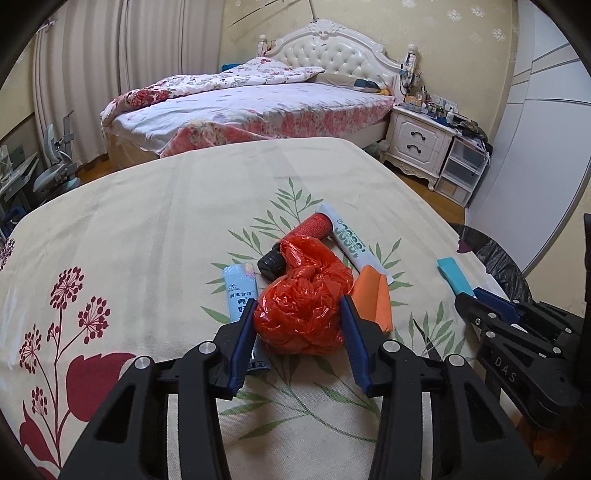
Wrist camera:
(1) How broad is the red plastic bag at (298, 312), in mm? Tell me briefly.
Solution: The red plastic bag at (298, 312): about 38 mm.
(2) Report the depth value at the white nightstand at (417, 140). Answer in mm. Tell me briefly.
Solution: Close to 1460 mm.
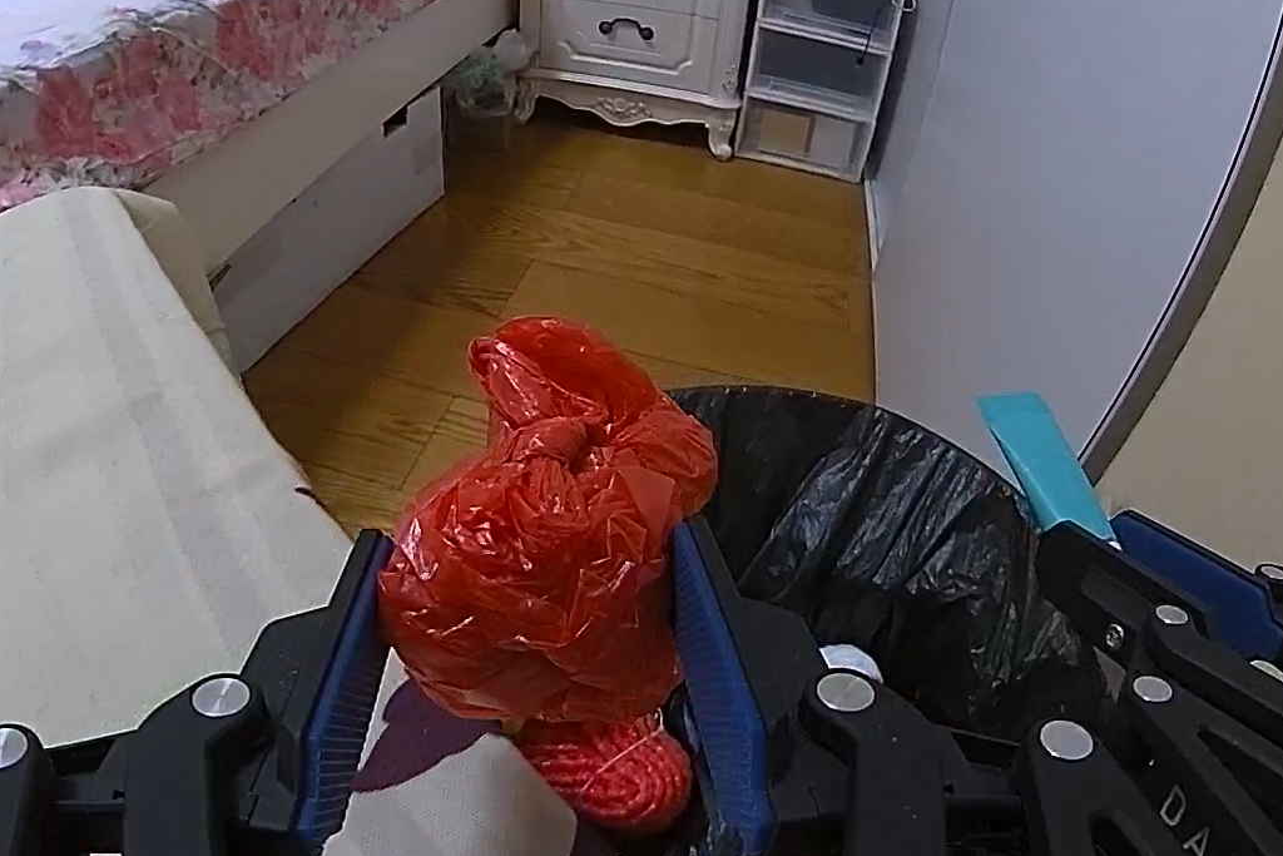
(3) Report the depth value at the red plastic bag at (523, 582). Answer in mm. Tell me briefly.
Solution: Close to 104 mm.
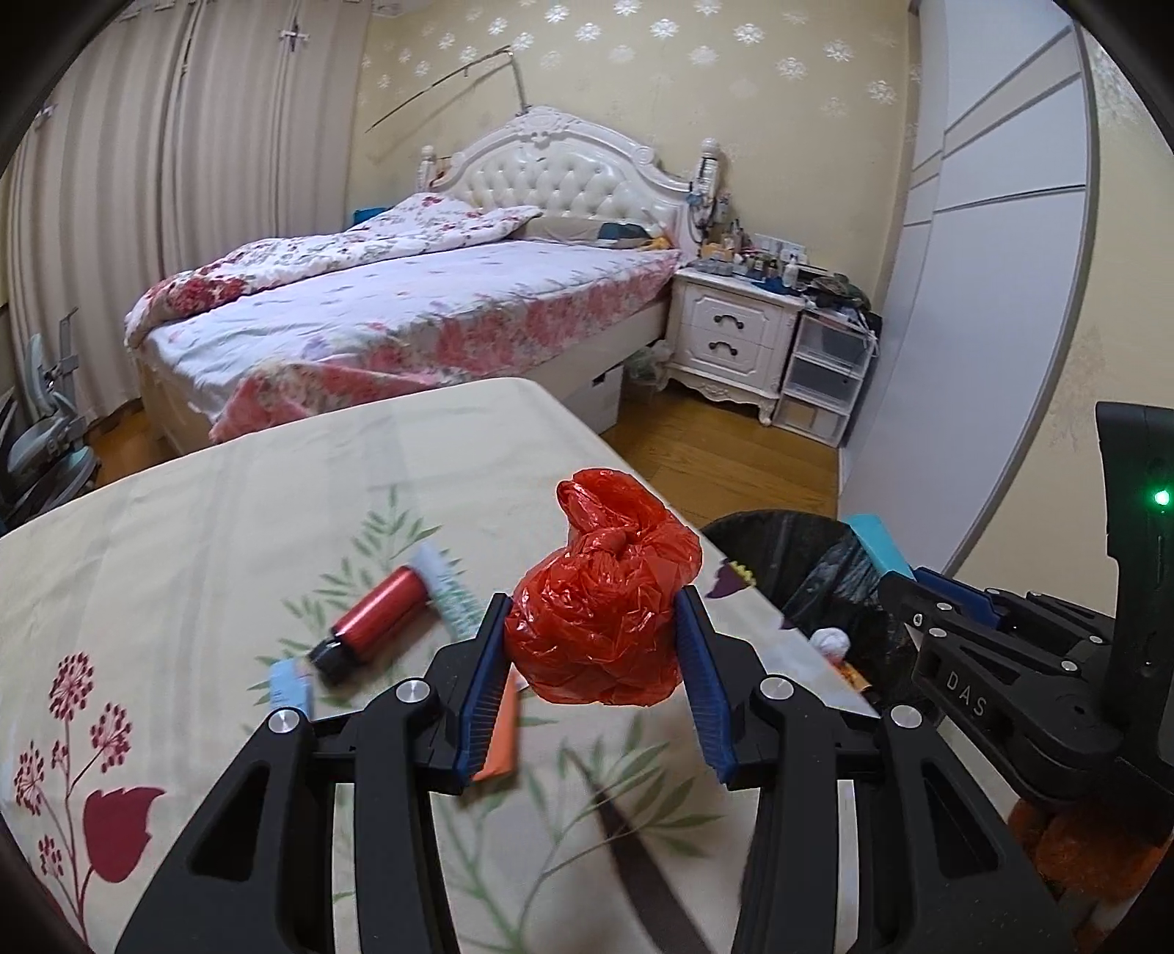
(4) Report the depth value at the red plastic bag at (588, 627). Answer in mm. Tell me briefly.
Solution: Close to 104 mm.
